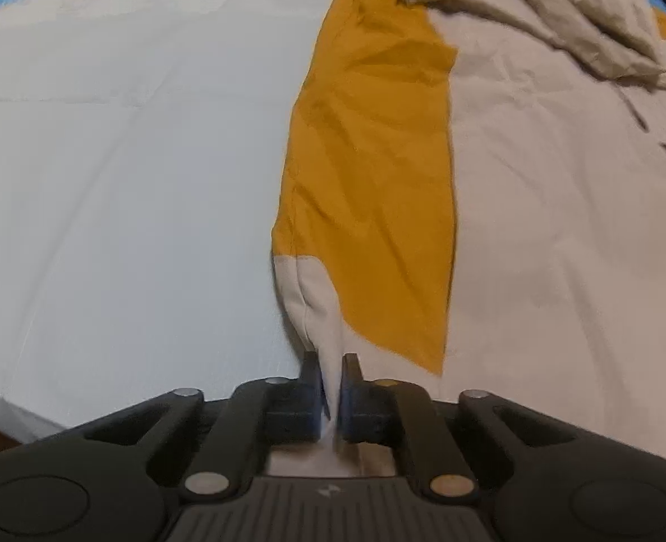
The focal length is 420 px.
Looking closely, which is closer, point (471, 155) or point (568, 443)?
point (568, 443)

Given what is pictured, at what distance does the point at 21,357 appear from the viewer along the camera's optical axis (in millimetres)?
162

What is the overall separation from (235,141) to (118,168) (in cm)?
7.3

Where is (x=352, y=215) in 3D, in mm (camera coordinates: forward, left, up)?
(206, -10, 27)

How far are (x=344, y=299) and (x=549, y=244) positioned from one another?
125 mm

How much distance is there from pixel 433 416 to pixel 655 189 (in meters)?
0.294

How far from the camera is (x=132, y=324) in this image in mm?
178

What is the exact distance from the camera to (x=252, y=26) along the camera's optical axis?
298 millimetres

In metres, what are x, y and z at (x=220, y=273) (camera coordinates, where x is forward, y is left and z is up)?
(0.194, 0.053, -0.001)

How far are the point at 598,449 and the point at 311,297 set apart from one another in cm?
12.8

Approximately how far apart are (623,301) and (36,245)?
33.9cm

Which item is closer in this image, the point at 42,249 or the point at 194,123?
the point at 42,249

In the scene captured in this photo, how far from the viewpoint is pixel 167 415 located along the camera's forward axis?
8.2 cm

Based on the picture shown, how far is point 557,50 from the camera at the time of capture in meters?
0.329

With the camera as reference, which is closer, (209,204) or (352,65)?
(209,204)

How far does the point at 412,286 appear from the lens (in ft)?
0.634

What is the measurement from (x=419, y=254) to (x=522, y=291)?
2.32 inches

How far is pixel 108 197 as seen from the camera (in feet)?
0.688

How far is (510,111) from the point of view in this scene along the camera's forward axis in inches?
10.43

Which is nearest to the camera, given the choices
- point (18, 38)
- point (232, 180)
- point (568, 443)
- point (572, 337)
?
point (568, 443)

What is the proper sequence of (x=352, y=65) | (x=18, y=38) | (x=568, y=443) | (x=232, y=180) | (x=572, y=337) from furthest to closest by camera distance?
(x=18, y=38) → (x=352, y=65) → (x=232, y=180) → (x=572, y=337) → (x=568, y=443)

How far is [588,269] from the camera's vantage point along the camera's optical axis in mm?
211

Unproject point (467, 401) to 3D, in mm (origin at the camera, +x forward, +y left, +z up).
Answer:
(92, -32, -31)
